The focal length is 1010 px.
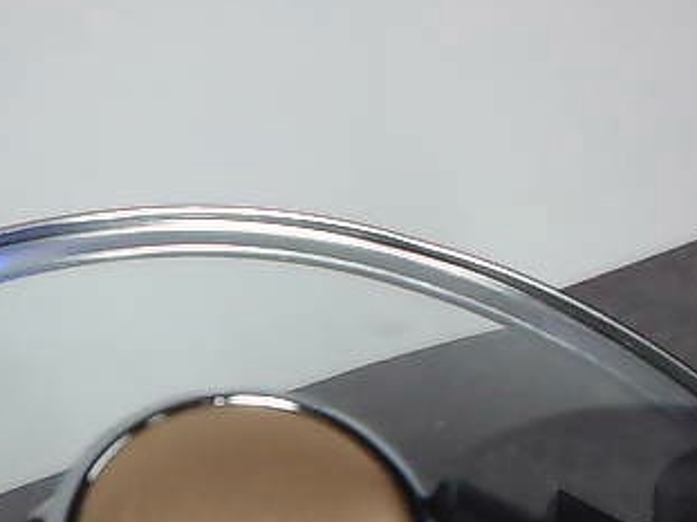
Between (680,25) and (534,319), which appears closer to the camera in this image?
(534,319)

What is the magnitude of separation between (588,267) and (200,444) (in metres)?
1.044

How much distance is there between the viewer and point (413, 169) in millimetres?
967

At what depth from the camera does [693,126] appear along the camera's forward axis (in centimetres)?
110.7

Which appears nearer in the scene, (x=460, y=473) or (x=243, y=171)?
(x=460, y=473)

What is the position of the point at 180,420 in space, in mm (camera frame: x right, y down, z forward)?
(-18, 17, 108)

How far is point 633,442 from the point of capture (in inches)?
7.41

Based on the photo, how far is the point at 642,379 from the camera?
19.8cm

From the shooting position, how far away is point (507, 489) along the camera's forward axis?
0.182 meters

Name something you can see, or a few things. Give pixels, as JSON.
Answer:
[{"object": "lid", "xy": [180, 334]}]

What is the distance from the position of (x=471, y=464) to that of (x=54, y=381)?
0.257ft

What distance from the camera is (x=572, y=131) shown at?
1035 millimetres

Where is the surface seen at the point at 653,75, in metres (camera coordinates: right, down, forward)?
(0.296, -0.180, 1.055)

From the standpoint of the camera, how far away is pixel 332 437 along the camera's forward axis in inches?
4.25

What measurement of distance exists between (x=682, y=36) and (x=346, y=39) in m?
0.367

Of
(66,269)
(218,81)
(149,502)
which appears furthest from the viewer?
(218,81)

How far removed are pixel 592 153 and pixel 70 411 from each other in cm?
93.6

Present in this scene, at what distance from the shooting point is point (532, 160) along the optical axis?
1.027 metres
